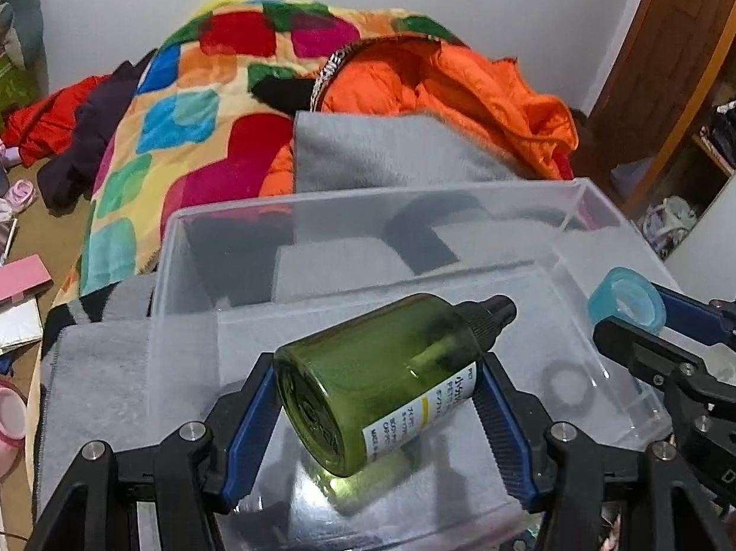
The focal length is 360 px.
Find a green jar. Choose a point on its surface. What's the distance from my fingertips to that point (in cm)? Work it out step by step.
Where the fingertips would meet: at (379, 362), depth ≈ 13.1 cm
Green jar: at (361, 386), depth ≈ 8.8 cm
Forward = object depth - fingertip depth = 8.8 - 13.1 = -4.3 cm
Right of the fingertips ≈ -0.4 cm
Down from the fingertips ≈ -0.5 cm
Straight-line distance = sqrt(forward^2 + right^2 + down^2) = sqrt((-4.3)^2 + (-0.4)^2 + (-0.5)^2) = 4.3 cm
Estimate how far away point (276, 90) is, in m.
0.51
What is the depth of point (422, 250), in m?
0.22
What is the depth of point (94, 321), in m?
0.18
